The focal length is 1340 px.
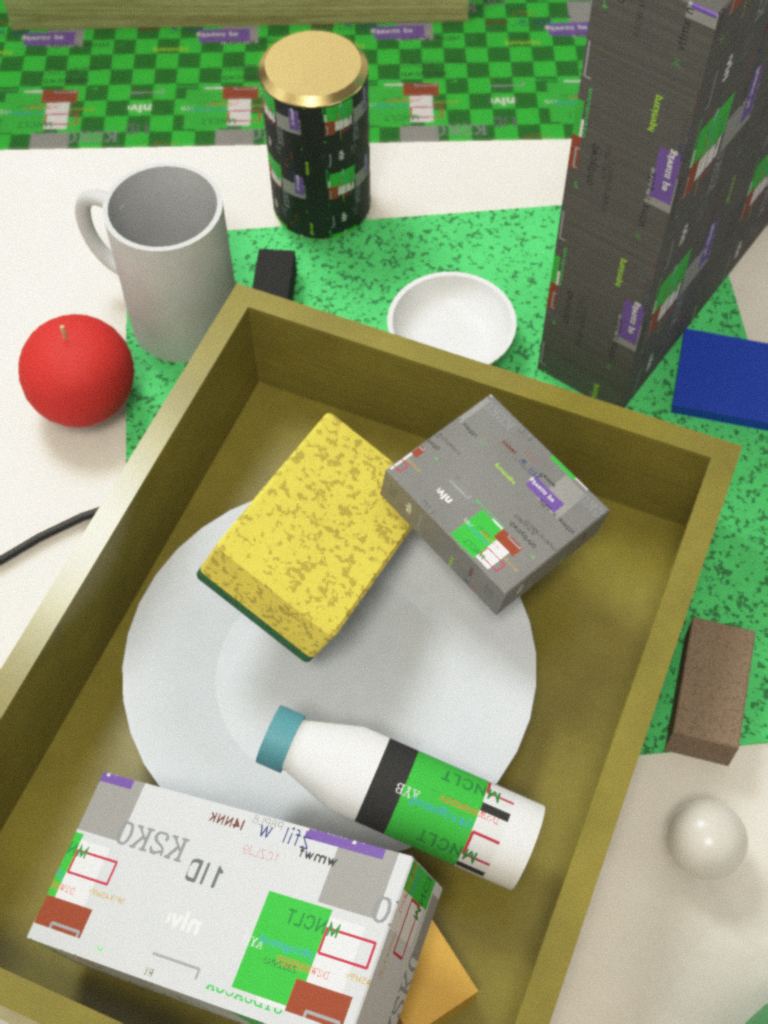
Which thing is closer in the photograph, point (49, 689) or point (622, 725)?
point (622, 725)

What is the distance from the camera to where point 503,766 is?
678mm

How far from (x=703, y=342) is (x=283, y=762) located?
0.391 m

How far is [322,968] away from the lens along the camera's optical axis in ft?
1.823

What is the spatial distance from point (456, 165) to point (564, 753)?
0.436 meters

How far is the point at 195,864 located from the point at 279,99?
0.448 m

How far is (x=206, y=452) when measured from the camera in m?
0.786

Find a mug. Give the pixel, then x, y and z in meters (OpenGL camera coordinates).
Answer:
[168,276], at (-0.124, 0.136, -0.776)

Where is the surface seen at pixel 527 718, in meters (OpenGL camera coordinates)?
(0.074, -0.106, -0.691)

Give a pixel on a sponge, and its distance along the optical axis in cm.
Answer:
[309, 541], 68.0 cm

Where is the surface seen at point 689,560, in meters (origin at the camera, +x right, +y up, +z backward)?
(0.155, -0.025, -0.683)

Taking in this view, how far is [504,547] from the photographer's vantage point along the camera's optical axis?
0.677 m

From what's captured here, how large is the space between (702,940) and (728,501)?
25.6 cm

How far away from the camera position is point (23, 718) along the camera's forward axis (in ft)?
2.185

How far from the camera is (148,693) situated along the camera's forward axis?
2.312 feet

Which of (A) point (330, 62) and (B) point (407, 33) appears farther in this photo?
(B) point (407, 33)

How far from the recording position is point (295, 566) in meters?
0.669

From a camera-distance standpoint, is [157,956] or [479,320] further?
[479,320]

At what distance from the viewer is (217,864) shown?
1.962 feet
